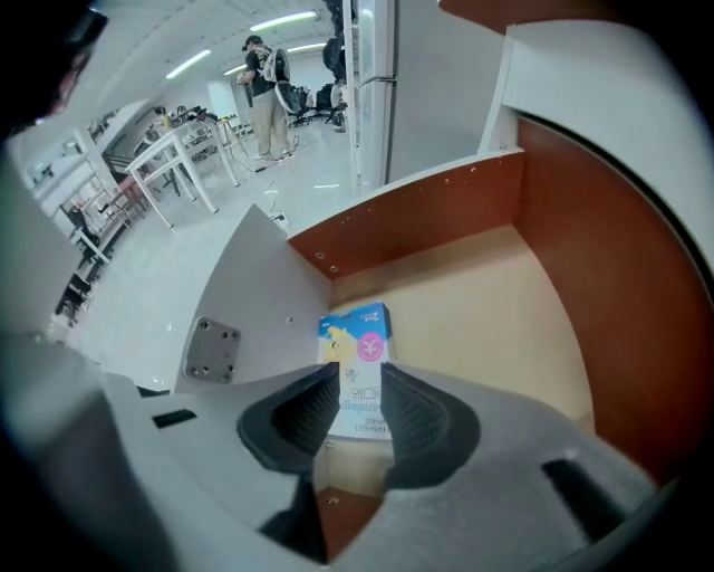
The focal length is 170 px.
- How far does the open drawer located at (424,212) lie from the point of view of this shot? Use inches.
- 6.4 in.
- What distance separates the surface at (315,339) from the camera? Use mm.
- 189 mm.
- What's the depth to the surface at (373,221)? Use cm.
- 17.2 cm.
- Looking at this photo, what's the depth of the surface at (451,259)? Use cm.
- 18.5 cm.
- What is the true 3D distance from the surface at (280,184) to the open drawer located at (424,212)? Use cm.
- 165.3 cm.
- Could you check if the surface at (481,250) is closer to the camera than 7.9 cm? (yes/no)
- No.
